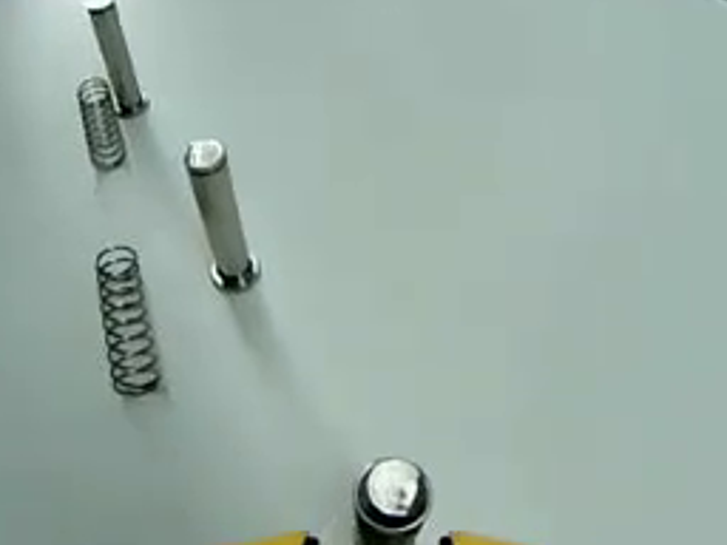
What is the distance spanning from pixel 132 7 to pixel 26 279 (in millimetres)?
189

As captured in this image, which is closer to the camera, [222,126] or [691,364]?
[691,364]

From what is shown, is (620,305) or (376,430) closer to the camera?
(376,430)

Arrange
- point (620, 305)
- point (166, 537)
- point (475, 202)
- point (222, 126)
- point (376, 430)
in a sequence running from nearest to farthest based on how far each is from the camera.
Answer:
1. point (166, 537)
2. point (376, 430)
3. point (620, 305)
4. point (475, 202)
5. point (222, 126)

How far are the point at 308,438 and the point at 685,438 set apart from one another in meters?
0.119

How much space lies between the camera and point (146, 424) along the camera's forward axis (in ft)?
0.558

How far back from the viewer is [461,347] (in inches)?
7.35

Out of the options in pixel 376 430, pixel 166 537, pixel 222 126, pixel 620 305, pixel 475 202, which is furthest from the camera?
pixel 222 126

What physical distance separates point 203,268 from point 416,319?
75 millimetres

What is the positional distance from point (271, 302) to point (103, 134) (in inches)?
4.36

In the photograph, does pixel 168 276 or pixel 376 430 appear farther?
pixel 168 276

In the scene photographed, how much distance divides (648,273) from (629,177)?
0.161 ft

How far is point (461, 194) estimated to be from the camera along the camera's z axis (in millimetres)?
223

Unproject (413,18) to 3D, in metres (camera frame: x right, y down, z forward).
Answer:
(0.025, -0.133, 0.294)

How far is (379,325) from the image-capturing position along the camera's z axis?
0.191 m

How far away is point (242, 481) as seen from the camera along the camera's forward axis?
162 mm

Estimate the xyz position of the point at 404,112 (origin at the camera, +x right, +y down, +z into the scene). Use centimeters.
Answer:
(1.7, -6.8, 24.9)

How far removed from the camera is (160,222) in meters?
0.215

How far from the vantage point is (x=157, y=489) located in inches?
6.25

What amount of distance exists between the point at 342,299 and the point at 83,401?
9.1 cm

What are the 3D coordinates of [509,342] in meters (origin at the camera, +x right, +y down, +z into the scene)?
(0.047, 0.022, 0.188)

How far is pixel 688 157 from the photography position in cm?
24.0

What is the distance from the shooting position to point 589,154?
0.781 feet
